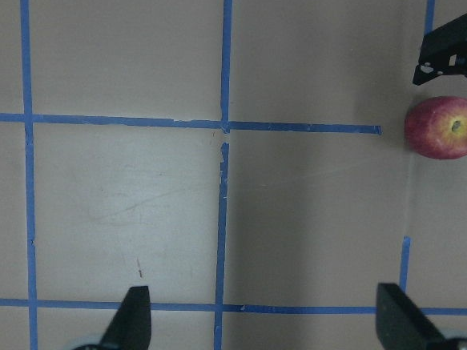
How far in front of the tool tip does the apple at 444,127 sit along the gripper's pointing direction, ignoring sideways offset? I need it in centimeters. Something like 25.2 cm.
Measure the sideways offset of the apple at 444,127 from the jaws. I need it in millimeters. Close to 215 mm right.
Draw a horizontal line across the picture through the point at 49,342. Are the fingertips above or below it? In the picture, the fingertips are above the point at 49,342.
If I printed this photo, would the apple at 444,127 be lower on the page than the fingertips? No.
